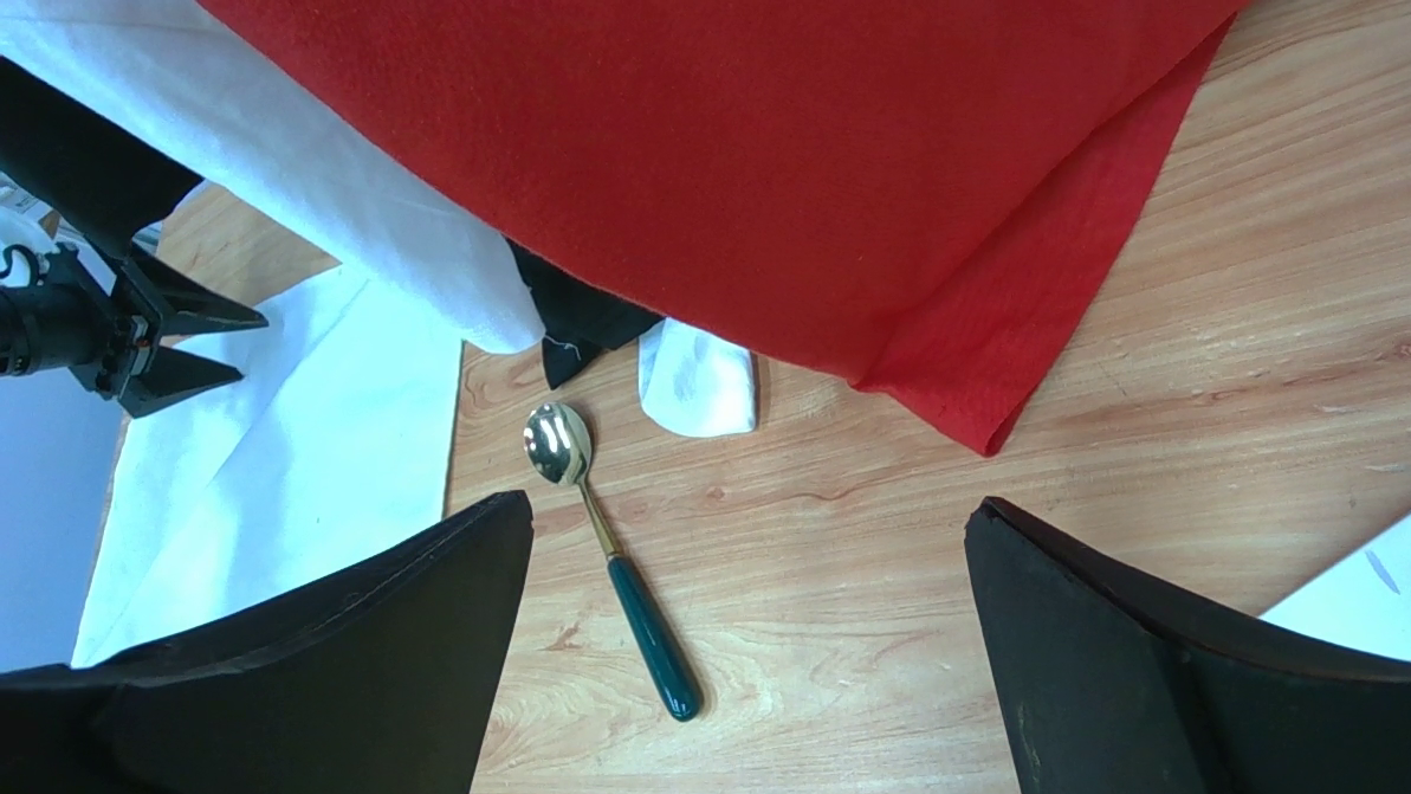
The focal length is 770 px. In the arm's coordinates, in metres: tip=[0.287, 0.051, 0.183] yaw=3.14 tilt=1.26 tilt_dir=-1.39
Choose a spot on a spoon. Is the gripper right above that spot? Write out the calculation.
Spoon: at (614, 560)
Going straight down, the gripper lands at: (979, 594)
Error right in the picture ≈ -0.173 m
Error up in the picture ≈ 0.026 m
Picture right, in the arm's axes = (cos(yaw), sin(yaw)) = (cos(3.14), sin(3.14)) = (-1.000, 0.002)
Picture up, in the arm's axes = (-sin(yaw), cos(yaw)) = (-0.002, -1.000)
Move = error right × picture right + error up × picture up = -0.173 × (-1.000, 0.002) + 0.026 × (-0.002, -1.000) = (0.173, -0.026) m
New position = tip + move = (0.287, 0.051) + (0.173, -0.026) = (0.460, 0.025) m
Distance to move = √(0.173² + (-0.026)²) = 0.175 m
Lined up (within 0.02 m)? 0.175 ≥ 0.02, so no
